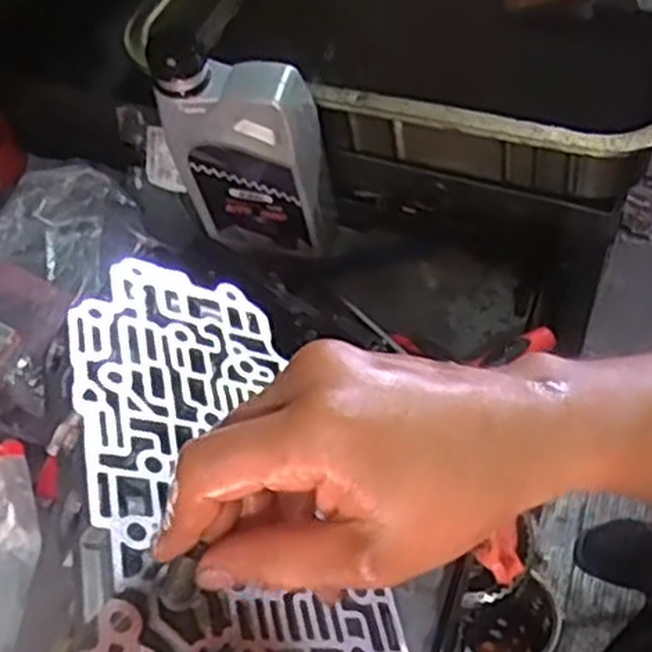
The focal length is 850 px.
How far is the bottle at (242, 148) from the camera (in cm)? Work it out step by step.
Edge pixels: (154, 43), (328, 249)
Physical size ~ 22.0 cm
Size in pixels = sqrt((328 - 154)**2 + (249 - 43)**2) = 270 px
Depth = focal length * physical size / size in pixels = 850 * 22.0 / 270 = 69.3 cm
